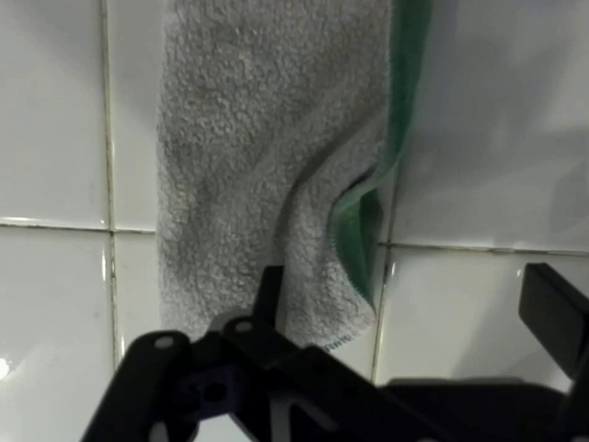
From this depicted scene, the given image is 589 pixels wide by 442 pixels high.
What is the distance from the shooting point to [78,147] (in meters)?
0.173

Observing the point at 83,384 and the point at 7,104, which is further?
the point at 83,384

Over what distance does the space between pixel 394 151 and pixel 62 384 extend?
167mm

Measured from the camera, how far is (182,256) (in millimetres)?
176

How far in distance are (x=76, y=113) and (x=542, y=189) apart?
185 mm

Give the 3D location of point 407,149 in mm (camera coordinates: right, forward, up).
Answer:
(45, 176, 28)

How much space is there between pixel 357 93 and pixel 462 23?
0.049 m

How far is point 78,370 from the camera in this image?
19.5 centimetres

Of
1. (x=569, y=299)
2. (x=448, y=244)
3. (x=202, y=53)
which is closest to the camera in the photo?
(x=569, y=299)

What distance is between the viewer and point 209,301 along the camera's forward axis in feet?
0.583

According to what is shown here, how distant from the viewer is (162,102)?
0.169m

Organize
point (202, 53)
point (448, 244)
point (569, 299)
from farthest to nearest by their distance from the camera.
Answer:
point (448, 244), point (202, 53), point (569, 299)

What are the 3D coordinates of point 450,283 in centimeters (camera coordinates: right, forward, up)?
(6.8, 19.1, -2.7)

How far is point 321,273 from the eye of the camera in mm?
178

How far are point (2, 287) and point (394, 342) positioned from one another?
0.532ft

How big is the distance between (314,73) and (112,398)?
0.407ft

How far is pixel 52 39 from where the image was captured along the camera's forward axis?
0.164 metres

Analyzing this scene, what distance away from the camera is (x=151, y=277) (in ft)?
0.610

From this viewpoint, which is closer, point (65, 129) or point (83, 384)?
point (65, 129)

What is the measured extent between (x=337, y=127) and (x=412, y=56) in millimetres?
35

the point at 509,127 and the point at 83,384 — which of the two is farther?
the point at 83,384

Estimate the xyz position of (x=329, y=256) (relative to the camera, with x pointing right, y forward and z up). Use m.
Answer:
(0.014, 0.176, -0.014)

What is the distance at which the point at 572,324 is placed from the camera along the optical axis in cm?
12.4
